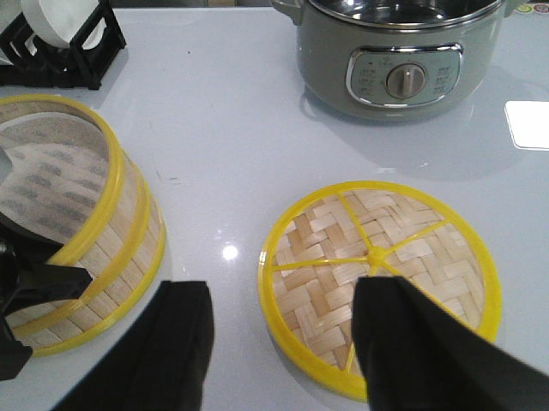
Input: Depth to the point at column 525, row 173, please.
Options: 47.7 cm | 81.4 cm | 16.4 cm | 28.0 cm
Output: 47.7 cm
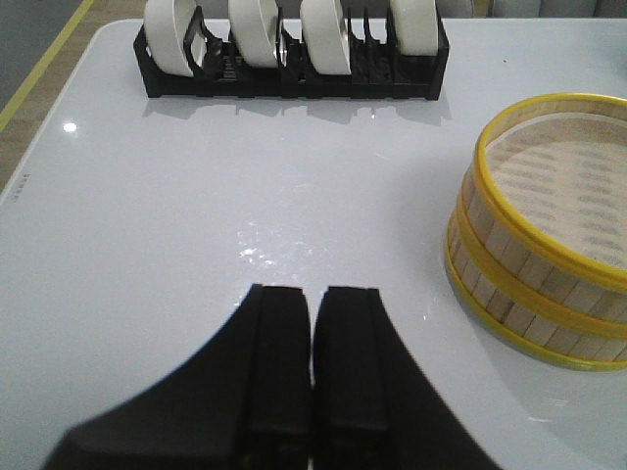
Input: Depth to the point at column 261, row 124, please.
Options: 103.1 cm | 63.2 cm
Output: 63.2 cm
